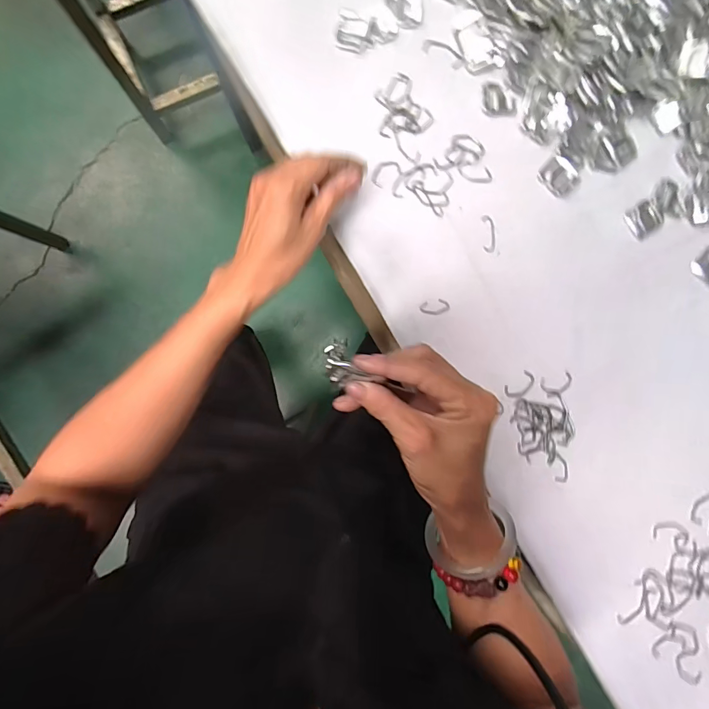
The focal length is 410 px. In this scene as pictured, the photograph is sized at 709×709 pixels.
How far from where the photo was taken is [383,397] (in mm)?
256

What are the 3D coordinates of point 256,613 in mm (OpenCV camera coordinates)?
(-60, 158, 253)

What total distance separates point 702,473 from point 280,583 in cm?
42.2

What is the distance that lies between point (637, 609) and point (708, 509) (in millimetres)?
122

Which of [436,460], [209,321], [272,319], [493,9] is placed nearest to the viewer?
[436,460]

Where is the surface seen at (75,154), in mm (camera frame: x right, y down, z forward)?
(-789, -566, 1151)

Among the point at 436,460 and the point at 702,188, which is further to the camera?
the point at 702,188

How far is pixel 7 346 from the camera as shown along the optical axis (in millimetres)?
1104

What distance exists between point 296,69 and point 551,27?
0.247 meters

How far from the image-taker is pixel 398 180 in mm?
399

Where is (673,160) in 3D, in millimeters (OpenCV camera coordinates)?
(318, -193, 404)

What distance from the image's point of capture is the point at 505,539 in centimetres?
28.7

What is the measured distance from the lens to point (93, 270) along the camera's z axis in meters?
1.155

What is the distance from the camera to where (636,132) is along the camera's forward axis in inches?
15.95

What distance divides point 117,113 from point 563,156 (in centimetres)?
127.0

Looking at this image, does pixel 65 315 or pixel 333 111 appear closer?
pixel 333 111

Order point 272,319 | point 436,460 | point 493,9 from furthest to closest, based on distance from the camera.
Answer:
1. point 272,319
2. point 493,9
3. point 436,460

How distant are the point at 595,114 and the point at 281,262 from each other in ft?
1.113

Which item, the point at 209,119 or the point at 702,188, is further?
the point at 209,119

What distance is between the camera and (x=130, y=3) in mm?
1061

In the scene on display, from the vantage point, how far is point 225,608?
25.0cm

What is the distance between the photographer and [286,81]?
15.40 inches

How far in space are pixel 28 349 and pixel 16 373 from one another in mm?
68
